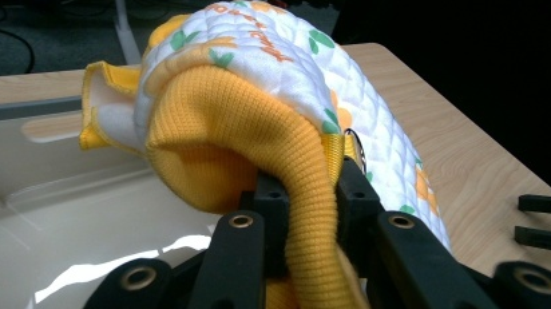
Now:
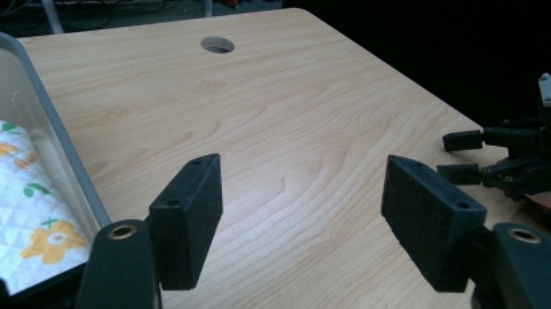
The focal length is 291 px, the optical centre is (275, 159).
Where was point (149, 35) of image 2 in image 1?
hidden
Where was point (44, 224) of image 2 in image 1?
hidden
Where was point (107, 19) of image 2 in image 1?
[164, 11]
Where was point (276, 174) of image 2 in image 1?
hidden
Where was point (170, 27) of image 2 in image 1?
hidden
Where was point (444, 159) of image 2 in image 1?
[518, 218]
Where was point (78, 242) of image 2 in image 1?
hidden
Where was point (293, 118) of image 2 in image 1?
hidden
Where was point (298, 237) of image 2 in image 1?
hidden
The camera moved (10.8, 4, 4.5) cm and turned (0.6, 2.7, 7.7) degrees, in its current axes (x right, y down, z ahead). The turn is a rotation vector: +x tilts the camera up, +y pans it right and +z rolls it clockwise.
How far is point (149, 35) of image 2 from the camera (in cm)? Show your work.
In image 1: hidden, so can't triangulate
Estimated depth ≈ 41.1 cm
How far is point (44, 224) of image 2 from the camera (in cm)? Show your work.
In image 1: hidden, so can't triangulate
Estimated depth ≈ 18.1 cm
